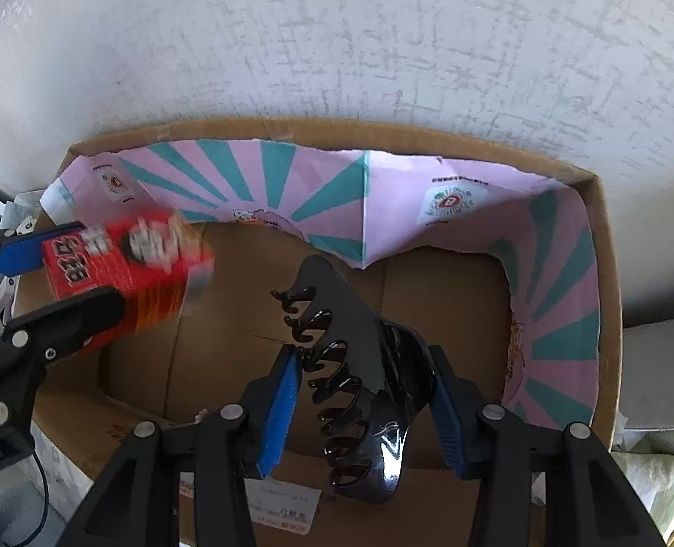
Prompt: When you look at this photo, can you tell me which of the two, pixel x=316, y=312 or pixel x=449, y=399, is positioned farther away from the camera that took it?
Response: Pixel x=316, y=312

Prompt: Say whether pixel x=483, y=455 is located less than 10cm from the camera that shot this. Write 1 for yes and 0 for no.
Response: 1

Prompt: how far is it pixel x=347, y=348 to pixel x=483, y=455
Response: Approx. 5.9cm

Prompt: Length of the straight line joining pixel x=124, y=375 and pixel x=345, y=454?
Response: Approx. 24.3cm

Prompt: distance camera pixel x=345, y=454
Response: Approx. 9.5cm

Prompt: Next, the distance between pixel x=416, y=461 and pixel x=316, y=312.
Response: Approx. 15.4cm

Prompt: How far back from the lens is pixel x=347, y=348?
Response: Approx. 10.5cm

